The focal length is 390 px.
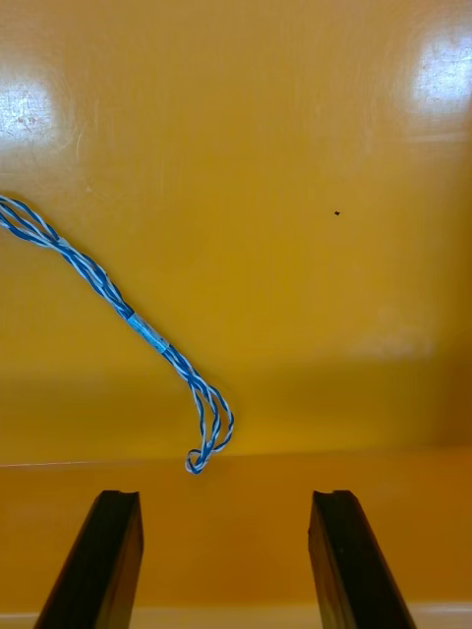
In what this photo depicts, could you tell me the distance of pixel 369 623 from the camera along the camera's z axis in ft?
0.22

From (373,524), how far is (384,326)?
77mm

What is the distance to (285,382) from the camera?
168mm

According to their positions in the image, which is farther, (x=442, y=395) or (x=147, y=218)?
(x=442, y=395)

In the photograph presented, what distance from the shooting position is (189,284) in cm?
15.2

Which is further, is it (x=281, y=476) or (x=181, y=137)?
(x=281, y=476)

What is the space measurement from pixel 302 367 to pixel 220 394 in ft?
0.12

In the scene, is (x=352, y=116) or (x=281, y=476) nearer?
(x=352, y=116)

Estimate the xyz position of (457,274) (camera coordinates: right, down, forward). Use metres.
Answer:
(0.089, -0.015, 0.148)

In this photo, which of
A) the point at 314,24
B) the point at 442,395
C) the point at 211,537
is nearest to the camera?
the point at 314,24

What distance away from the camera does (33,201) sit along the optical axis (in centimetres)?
14.2

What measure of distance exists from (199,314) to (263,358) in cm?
3.3

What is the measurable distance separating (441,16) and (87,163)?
12.3cm

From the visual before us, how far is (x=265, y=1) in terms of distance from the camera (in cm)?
11.8

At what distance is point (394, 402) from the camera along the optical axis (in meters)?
0.17

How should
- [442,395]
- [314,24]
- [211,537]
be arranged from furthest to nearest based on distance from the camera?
[442,395]
[211,537]
[314,24]

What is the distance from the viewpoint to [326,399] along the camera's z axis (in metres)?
0.17

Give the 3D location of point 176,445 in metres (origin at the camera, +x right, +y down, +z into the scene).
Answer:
(-0.024, 0.062, 0.181)

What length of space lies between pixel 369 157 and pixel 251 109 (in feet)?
0.14

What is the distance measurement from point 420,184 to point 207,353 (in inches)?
4.03

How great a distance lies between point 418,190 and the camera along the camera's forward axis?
0.450 ft

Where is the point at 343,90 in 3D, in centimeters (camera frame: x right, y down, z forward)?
(3.8, -7.3, 12.6)

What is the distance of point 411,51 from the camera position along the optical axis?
12.2 cm
